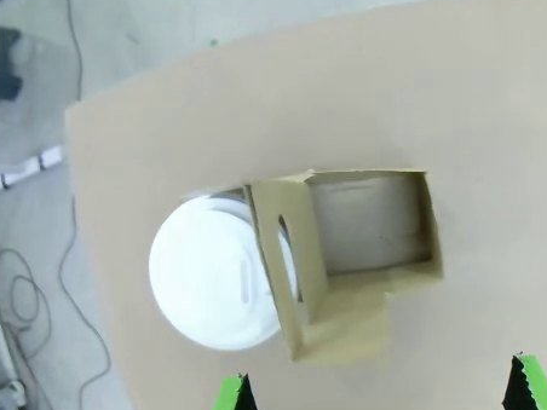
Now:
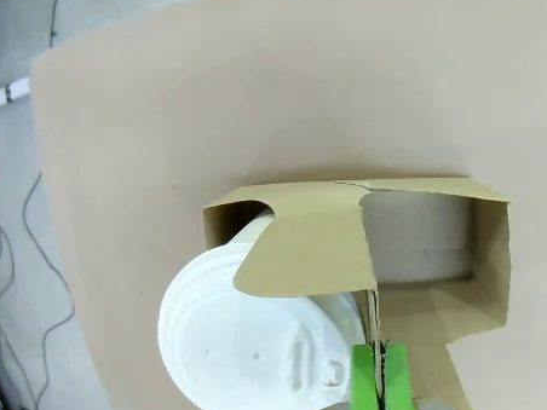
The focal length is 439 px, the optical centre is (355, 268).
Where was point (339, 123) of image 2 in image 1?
[304, 140]
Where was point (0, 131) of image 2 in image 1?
[35, 196]
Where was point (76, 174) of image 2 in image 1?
[103, 198]
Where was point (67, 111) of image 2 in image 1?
[94, 148]
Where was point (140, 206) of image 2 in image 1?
[154, 219]
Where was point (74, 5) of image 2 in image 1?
[97, 78]
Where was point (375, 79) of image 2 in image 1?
[329, 102]
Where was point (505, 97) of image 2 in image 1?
[437, 102]
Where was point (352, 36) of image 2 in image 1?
[309, 71]
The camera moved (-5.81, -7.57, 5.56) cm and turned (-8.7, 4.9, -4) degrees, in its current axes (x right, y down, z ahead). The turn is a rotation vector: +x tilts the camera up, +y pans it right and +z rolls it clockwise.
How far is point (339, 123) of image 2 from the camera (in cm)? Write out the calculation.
Match in image 1: (304, 140)
Lens distortion: small
With the camera's turn undone = (304, 140) rotated by (8.7, -4.9, 4) degrees = (273, 56)
Disparity in y = 56 - 123 = -67 px
Pixels from centre = 56 - 268 = -212 px
Depth = (focal length * move down - pixels from centre * move ahead) / disparity = (439 * (-7.57) - (-212) * 5.56) / (-67) = (-3323.23 - (-1178.72)) / (-67) = -2144.51 / (-67) = 32.0 cm
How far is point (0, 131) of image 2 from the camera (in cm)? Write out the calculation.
Match in image 1: (35, 196)
Lens distortion: too large to triangulate
Depth: about 112.1 cm
